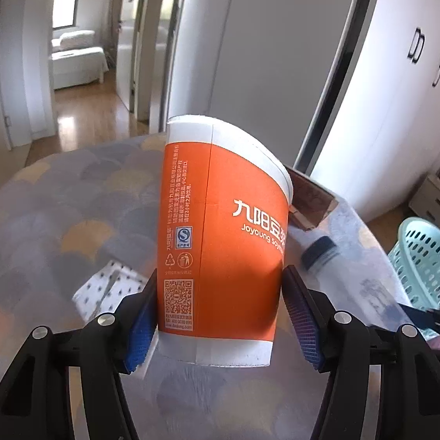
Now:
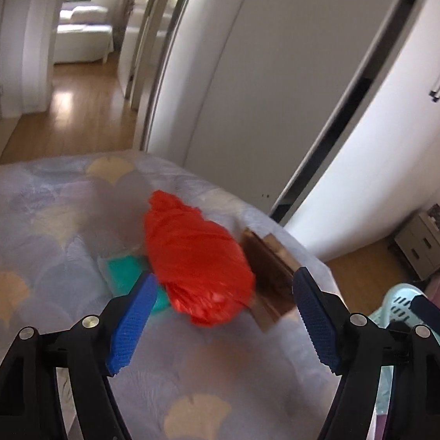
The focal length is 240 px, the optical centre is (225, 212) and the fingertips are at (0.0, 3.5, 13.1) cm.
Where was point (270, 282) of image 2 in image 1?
[303, 201]
